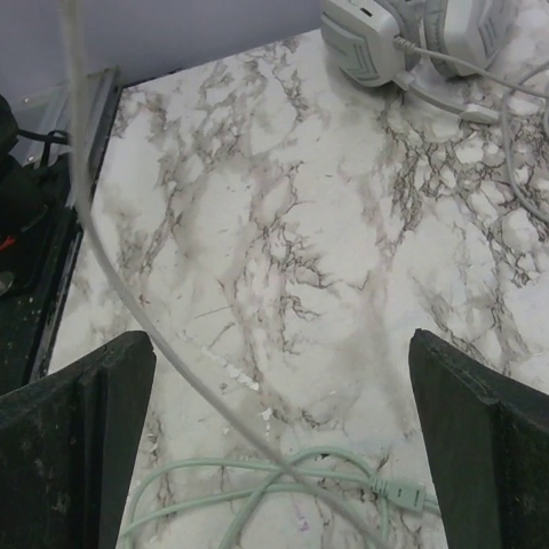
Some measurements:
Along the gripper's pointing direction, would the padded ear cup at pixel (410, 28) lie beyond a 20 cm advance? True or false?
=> True
